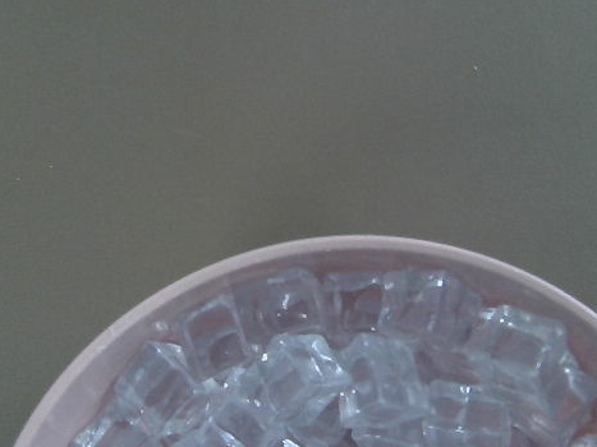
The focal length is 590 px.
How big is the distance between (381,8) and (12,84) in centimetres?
15.8

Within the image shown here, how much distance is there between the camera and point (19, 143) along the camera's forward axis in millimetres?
246

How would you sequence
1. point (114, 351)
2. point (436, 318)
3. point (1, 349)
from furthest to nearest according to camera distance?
point (1, 349)
point (436, 318)
point (114, 351)

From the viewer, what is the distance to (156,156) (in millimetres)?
247

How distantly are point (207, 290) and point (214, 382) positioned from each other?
0.037 meters

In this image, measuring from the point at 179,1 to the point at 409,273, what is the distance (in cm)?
15.0

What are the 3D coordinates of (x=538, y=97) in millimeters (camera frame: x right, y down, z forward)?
(100, -52, 252)

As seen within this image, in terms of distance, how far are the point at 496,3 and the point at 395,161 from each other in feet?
0.256

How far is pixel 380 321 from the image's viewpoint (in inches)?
7.50

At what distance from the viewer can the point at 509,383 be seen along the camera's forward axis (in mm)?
183

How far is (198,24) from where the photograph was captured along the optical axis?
9.78 inches

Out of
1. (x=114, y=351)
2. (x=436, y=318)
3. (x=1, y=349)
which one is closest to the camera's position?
(x=114, y=351)

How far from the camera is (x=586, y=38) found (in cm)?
25.3

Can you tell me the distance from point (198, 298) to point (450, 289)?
0.254 ft

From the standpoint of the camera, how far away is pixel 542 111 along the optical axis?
0.827 feet

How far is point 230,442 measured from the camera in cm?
19.3

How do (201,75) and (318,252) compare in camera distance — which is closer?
(318,252)

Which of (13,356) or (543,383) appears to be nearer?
(543,383)

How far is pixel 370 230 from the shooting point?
0.819 feet

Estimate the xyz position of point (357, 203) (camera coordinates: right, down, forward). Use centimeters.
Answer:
(2.4, -0.8, 25.0)

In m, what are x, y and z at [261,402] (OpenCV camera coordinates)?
(-0.012, 0.058, 0.192)

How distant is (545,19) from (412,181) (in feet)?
0.286

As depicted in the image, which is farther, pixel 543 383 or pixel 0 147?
pixel 0 147
